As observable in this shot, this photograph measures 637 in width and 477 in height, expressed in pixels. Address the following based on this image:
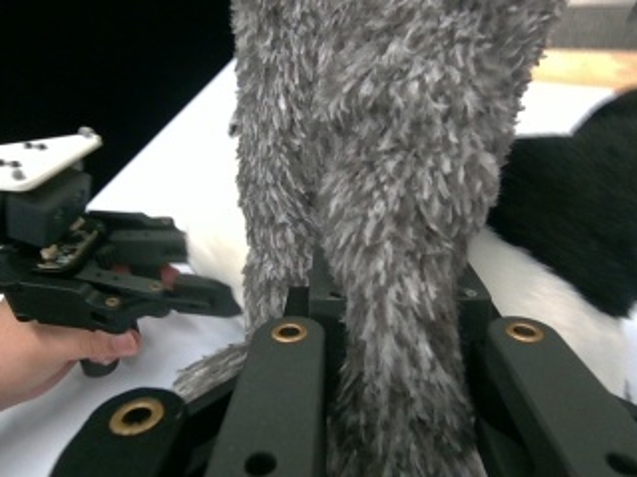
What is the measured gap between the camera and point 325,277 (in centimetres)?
8.7

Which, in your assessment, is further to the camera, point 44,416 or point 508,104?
point 44,416

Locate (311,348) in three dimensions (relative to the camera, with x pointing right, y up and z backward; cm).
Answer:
(-0.1, -1.7, -6.9)

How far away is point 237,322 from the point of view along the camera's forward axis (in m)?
0.32

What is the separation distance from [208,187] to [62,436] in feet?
0.78

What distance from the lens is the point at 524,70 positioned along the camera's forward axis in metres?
0.08

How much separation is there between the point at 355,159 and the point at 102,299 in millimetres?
198

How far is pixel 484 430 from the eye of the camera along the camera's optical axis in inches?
2.69

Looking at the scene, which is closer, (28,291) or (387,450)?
(387,450)

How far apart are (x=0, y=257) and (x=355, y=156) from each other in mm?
239

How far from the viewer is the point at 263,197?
0.11 meters

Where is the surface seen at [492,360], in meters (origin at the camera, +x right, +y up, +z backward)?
(0.028, -0.020, -0.068)

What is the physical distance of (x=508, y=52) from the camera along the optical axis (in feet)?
0.24

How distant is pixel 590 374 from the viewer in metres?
0.06

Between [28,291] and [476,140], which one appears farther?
[28,291]

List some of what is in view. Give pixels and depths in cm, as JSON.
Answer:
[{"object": "cloth", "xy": [393, 128], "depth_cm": 7.7}]

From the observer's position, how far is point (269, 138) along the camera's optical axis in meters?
0.10

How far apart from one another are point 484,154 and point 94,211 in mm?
267
